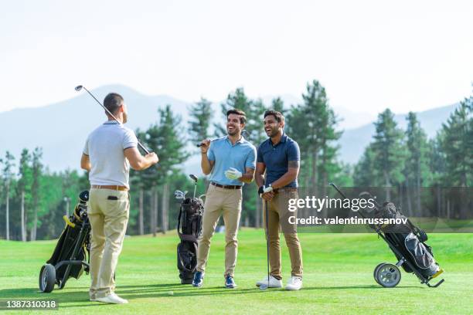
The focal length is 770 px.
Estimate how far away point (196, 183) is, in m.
11.391
